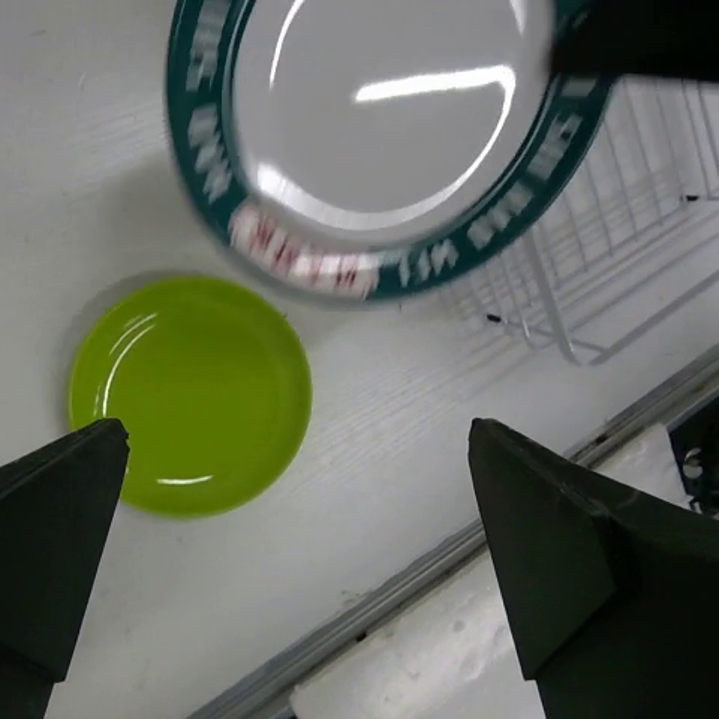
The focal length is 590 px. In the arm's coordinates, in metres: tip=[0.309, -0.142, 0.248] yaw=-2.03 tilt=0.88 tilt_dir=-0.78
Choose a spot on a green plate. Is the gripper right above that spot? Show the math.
Green plate: pixel (193, 360)
Spot straight below the gripper: (174, 371)
Gap right in the picture: about 0.013 m
Gap up in the picture: about 0.006 m
Picture right, in the arm's axes = (cos(yaw), sin(yaw)) = (cos(-2.03), sin(-2.03)) = (-0.443, -0.896)
Picture up, in the arm's axes = (-sin(yaw), cos(yaw)) = (0.896, -0.443)
Move = gap right * picture right + gap up * picture up = 0.013 * (-0.443, -0.896) + 0.006 * (0.896, -0.443) = (0.000, -0.014) m
Target = tip + move = (0.309, -0.142) + (0.000, -0.014) = (0.309, -0.156) m
Length of the move = sqrt(0.000^2 + (-0.014)^2) = 0.014 m
Lined up (within 0.02 m)? 0.014 < 0.02, so yes
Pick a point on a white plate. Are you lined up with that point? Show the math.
White plate: pixel (369, 146)
Spot straight below the gripper: (174, 371)
Gap right in the picture: about 0.062 m
Gap up in the picture: about 0.101 m
Picture right, in the arm's axes = (cos(yaw), sin(yaw)) = (cos(-2.03), sin(-2.03)) = (-0.443, -0.896)
Picture up, in the arm's axes = (-sin(yaw), cos(yaw)) = (0.896, -0.443)
Move = gap right * picture right + gap up * picture up = 0.062 * (-0.443, -0.896) + 0.101 * (0.896, -0.443) = (0.063, -0.100) m
Target = tip + move = (0.309, -0.142) + (0.063, -0.100) = (0.372, -0.242) m
Length of the move = sqrt(0.063^2 + (-0.100)^2) = 0.118 m
Lined up (within 0.02 m)? 0.118 >= 0.02, so no
